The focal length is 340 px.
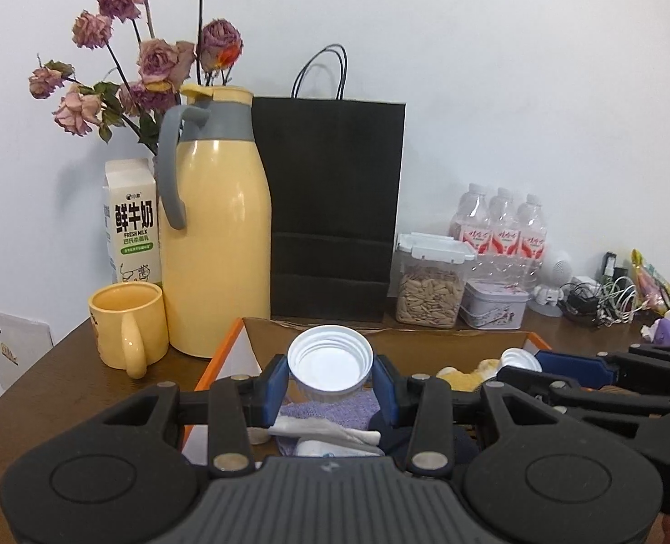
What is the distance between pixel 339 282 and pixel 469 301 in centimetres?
21.8

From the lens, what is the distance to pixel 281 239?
49.4 cm

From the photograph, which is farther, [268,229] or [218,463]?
[268,229]

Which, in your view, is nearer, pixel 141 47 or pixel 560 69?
pixel 141 47

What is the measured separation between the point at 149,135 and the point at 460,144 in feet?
1.71

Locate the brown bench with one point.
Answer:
(37, 385)

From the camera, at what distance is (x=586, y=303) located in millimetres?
565

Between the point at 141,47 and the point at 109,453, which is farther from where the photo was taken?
the point at 141,47

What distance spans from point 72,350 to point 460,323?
588 millimetres

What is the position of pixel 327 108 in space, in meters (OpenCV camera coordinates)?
(-0.011, -0.233, 0.444)

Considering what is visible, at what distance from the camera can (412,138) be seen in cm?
55.6

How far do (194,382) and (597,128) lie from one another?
34.74 inches

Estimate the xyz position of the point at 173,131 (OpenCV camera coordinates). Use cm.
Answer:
(-15.0, -13.2, 27.2)

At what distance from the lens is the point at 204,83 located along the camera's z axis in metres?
0.39

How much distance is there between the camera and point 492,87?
0.52 metres

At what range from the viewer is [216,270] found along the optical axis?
35.4cm

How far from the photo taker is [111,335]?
1.013 feet

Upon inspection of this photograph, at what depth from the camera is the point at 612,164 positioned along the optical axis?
0.56 metres

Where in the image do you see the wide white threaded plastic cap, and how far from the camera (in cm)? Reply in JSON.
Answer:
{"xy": [330, 360], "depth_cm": 15.1}
